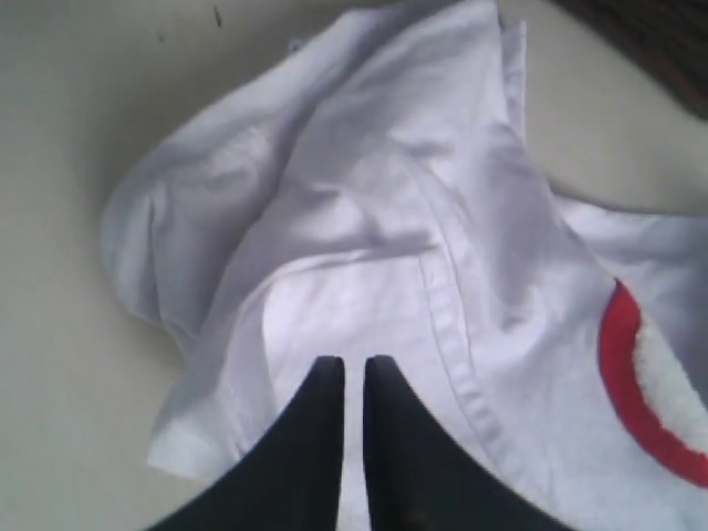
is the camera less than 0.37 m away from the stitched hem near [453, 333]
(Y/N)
Y
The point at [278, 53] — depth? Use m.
0.286 m
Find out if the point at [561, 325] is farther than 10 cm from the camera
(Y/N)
Y
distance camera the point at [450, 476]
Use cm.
7.3 cm
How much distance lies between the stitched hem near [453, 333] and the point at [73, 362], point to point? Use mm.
161 mm
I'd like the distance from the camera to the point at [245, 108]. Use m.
0.241 m
